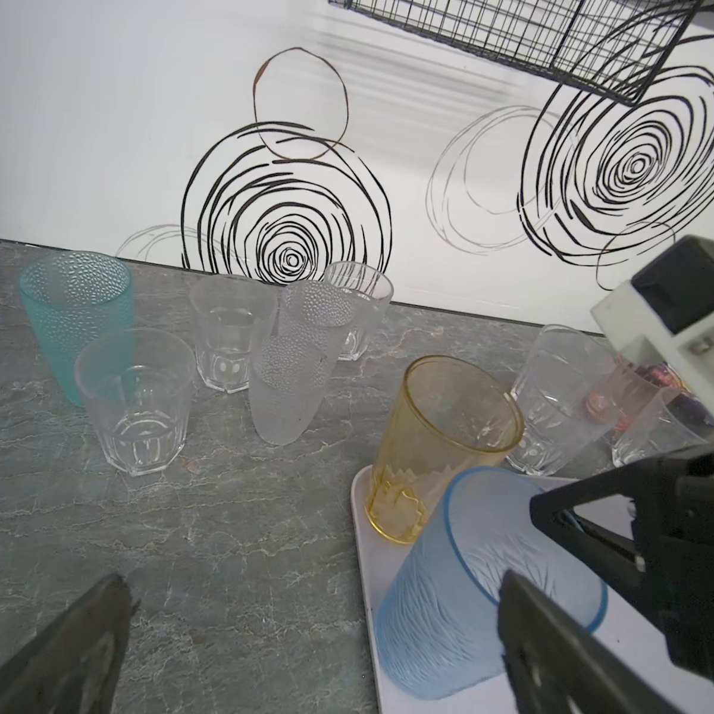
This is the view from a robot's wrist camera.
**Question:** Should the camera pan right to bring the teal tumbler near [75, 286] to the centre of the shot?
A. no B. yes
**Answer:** A

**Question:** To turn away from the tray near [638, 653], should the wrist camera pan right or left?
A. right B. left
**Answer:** B

